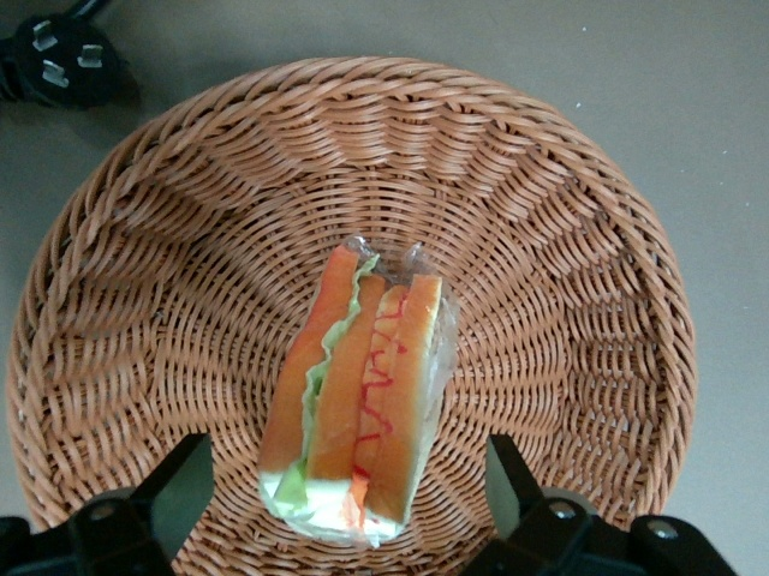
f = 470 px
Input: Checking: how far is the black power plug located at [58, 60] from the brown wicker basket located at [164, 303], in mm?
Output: 108mm
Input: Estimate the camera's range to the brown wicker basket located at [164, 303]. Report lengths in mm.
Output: 222mm
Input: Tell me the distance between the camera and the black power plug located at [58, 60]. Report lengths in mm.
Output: 189mm
